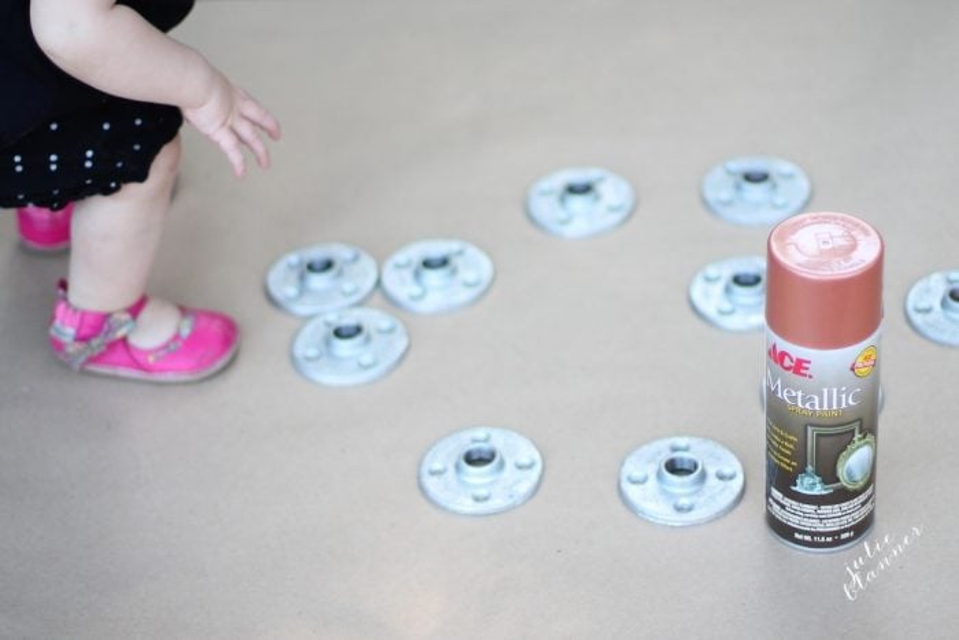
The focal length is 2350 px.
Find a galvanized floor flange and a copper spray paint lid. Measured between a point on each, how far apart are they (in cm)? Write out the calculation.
Galvanized floor flange: pixel (481, 470), depth ≈ 157.4 cm
Copper spray paint lid: pixel (824, 280), depth ≈ 137.7 cm
Gap across the image ≈ 23.6 cm
Depth gap = 157.4 - 137.7 = 19.7 cm
Distance = sqrt(gap across the image^2 + depth gap^2) = sqrt(23.6^2 + 19.7^2) = 30.7 cm
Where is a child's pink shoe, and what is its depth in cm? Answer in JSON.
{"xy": [132, 361], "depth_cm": 171.2}
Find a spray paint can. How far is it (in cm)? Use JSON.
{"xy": [821, 380], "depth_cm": 142.0}
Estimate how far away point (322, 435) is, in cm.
164.1
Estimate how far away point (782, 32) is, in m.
1.988
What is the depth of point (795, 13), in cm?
201.3
